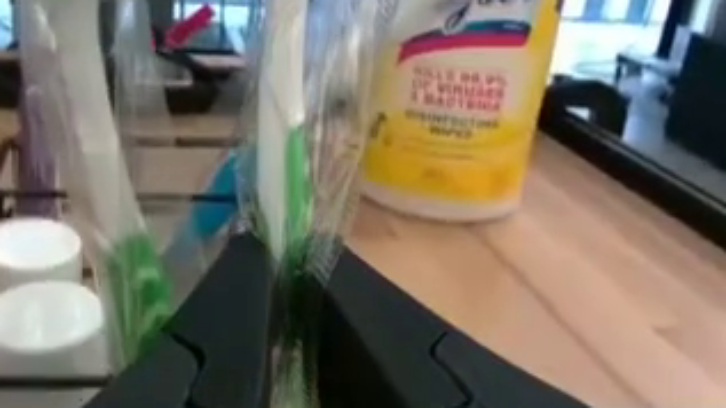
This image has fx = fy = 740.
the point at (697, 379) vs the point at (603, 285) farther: The point at (603, 285).
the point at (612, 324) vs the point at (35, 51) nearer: The point at (35, 51).
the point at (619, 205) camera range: 498 millimetres.
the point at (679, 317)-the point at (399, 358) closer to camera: The point at (399, 358).
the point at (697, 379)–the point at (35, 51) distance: 317 millimetres.
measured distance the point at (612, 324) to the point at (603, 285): 34 millimetres.
